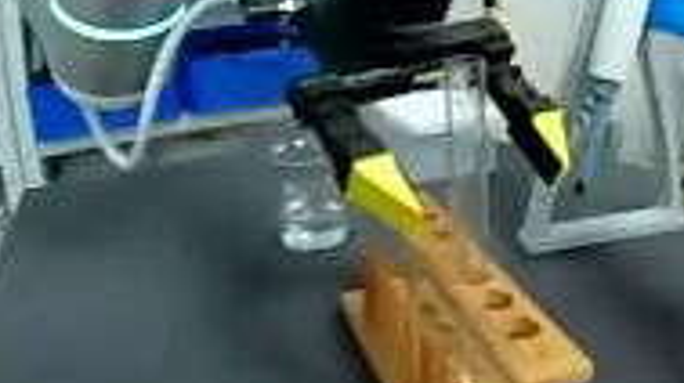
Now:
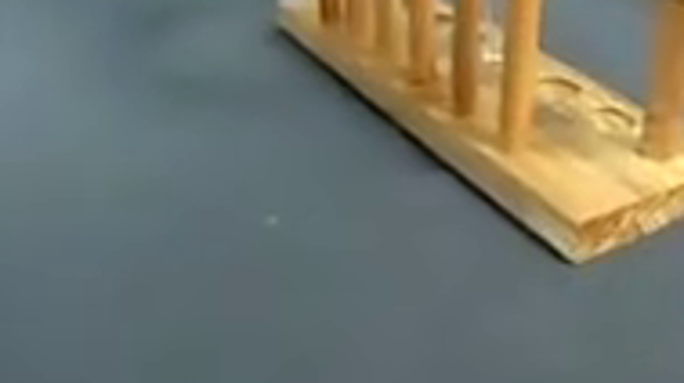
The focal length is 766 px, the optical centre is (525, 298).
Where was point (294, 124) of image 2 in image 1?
out of view
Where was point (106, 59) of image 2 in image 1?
[216, 315]
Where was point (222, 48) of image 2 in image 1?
[297, 322]
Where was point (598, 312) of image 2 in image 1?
out of view
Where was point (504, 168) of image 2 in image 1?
out of view
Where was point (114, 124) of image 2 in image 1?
[216, 379]
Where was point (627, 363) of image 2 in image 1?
out of view
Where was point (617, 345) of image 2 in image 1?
out of view
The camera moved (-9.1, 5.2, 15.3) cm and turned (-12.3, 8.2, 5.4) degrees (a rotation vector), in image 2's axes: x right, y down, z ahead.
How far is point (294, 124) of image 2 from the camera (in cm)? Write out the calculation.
In image 1: out of view, so can't triangulate
Depth ≈ 28.6 cm
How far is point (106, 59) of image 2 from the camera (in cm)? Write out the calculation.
In image 1: (216, 315)
Lens distortion: too large to triangulate
Depth ≈ 34.3 cm
